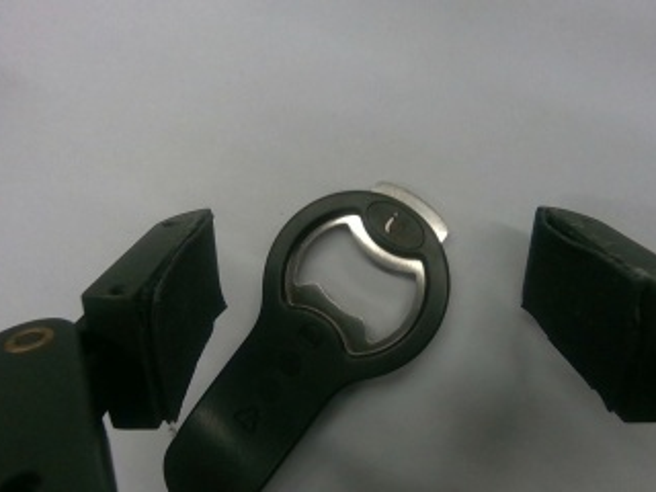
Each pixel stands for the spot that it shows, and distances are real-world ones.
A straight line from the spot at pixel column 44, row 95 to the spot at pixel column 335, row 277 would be 11.8 cm long.
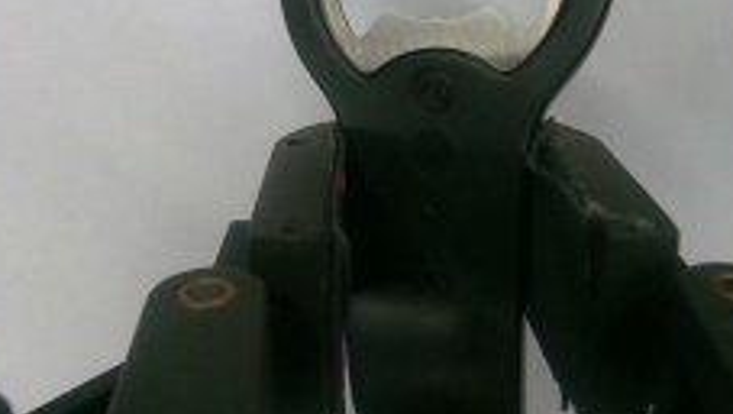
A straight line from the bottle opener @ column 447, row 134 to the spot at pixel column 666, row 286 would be 3.2 cm long.
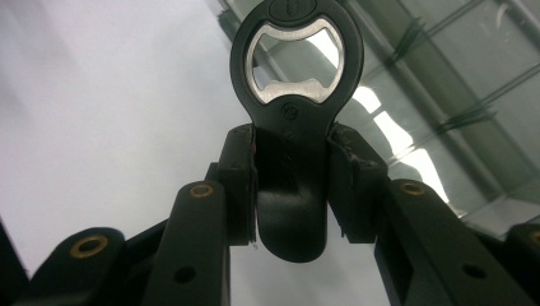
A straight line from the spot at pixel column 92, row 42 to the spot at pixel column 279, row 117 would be 19.4 cm long.
